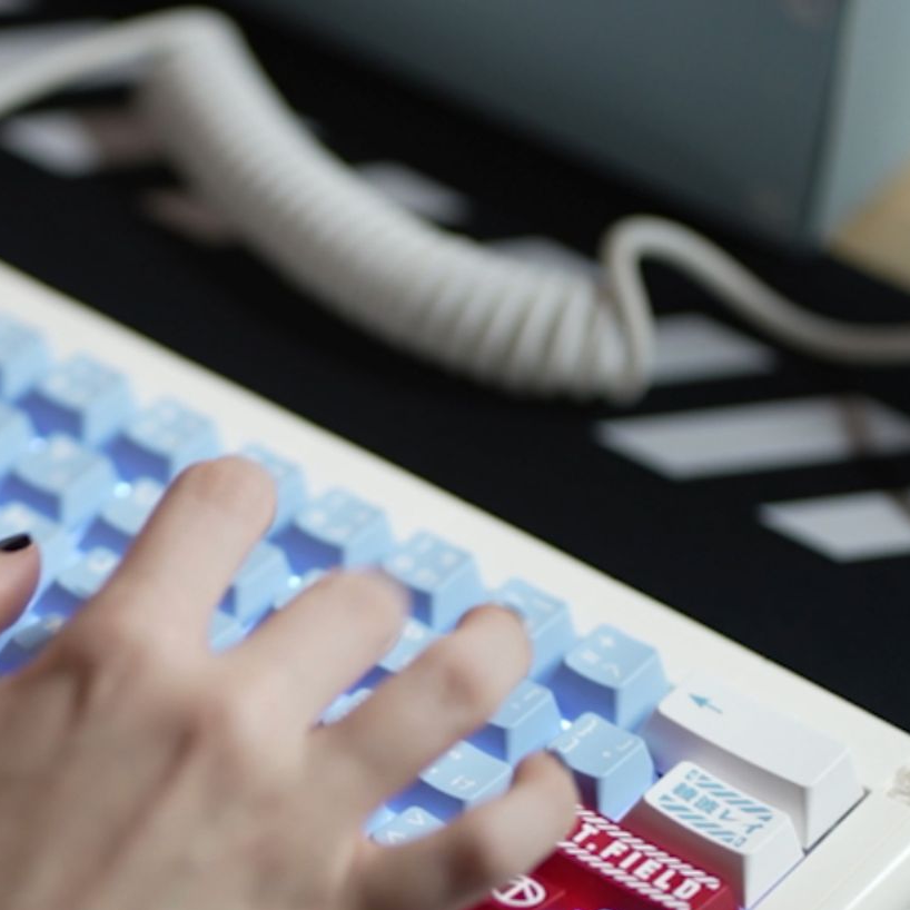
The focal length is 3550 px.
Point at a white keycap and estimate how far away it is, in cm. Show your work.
Pixel: (757, 752)
Opposite edges: (659, 703), (854, 803)
Span in the image = sqrt((854 - 659)^2 + (803 - 703)^2) = 219 px
Actual span: about 3.5 cm
Distance from the camera = focal length * actual span / span in the image = 3550 * 3.5 / 219 = 56.7 cm
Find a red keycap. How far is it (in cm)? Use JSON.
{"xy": [643, 886], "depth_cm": 53.7}
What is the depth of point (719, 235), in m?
0.69
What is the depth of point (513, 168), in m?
0.71
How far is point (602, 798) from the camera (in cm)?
55.2
